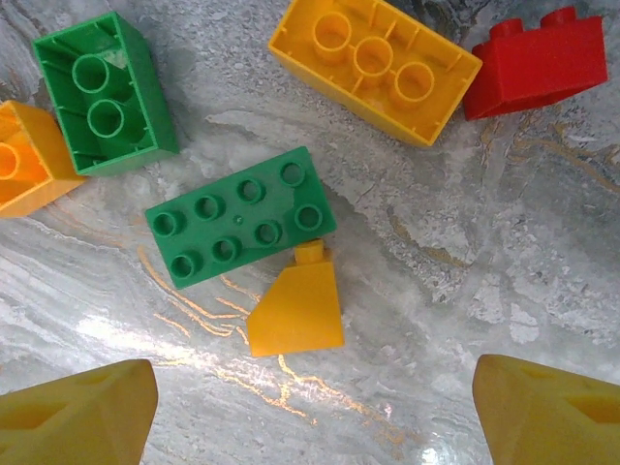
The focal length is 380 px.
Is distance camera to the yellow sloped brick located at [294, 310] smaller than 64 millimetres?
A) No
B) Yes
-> A
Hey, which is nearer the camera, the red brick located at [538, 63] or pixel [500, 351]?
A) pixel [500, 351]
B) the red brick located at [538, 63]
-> B
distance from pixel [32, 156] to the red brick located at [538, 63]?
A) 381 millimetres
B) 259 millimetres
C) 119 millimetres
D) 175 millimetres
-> D
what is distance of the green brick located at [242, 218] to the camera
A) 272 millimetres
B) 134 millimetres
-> B
